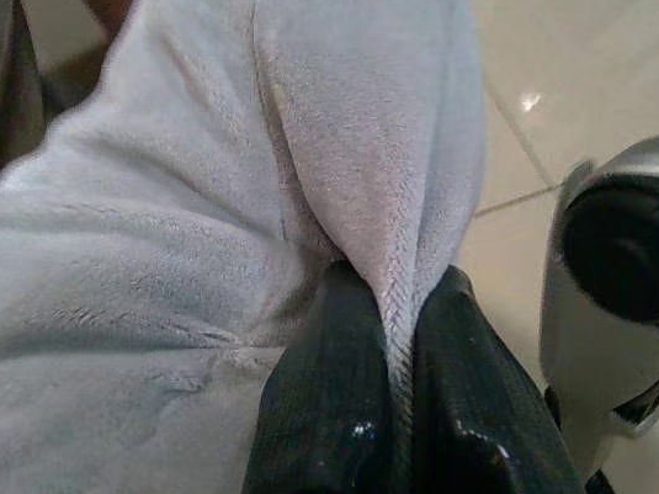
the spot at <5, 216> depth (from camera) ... 103 mm
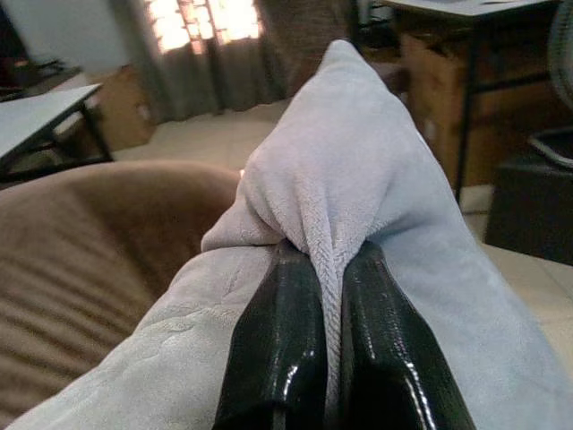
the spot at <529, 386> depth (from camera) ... 94 mm
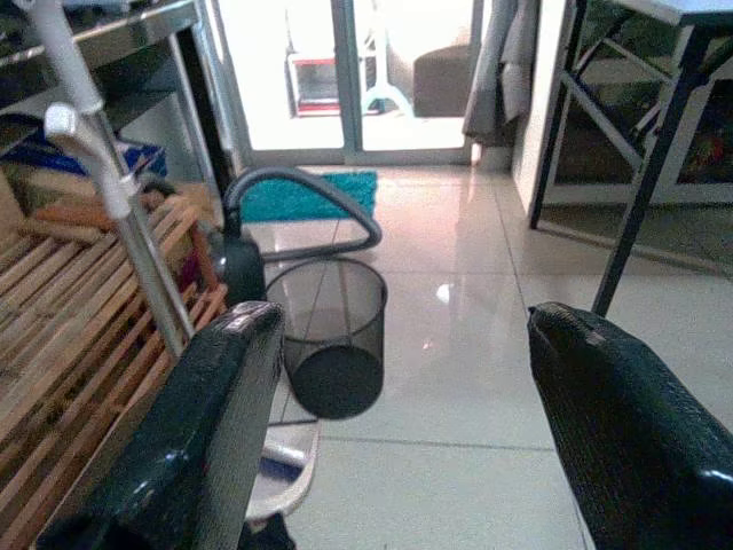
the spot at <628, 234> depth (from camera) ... 812 mm
